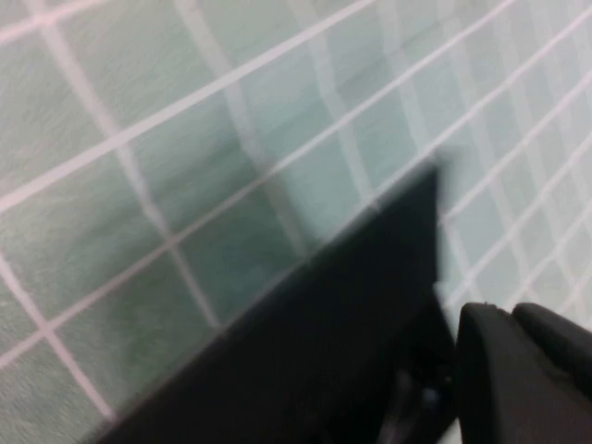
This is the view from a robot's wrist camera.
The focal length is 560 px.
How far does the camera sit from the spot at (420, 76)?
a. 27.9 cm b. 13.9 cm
a.
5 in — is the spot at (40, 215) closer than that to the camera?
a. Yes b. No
b.
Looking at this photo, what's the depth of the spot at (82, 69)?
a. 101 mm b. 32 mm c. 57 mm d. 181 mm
d.
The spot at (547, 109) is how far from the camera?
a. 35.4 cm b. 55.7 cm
a.
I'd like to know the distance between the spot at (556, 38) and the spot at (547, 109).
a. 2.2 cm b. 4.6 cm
b.
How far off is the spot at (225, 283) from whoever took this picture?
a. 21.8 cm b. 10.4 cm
a.
